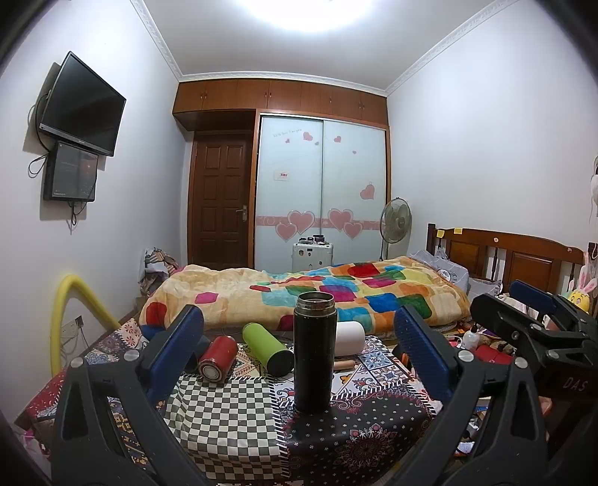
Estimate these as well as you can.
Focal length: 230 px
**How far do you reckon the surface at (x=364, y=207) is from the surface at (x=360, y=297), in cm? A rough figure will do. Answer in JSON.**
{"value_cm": 166}

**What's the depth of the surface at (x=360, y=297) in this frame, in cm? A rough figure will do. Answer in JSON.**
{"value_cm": 101}

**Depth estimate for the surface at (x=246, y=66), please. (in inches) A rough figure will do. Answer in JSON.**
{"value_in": 78}

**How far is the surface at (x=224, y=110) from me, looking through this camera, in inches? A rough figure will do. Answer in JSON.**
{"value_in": 85}

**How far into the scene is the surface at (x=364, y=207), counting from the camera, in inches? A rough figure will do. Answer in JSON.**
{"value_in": 98}

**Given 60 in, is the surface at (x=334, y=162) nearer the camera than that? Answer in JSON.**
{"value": false}

